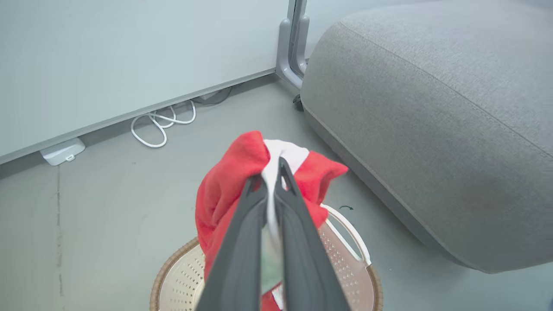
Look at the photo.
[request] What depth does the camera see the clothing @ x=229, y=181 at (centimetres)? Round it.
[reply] That's 9 centimetres.
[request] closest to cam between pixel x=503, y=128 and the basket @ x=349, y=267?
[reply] Pixel x=503, y=128 is in front.
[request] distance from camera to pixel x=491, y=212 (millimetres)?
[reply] It's about 286 millimetres away.
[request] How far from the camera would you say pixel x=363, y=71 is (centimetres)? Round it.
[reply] Around 40 centimetres.
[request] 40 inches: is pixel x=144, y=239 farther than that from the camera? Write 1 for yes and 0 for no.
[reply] 0
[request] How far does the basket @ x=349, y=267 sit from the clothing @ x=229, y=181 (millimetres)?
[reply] It's about 345 millimetres.
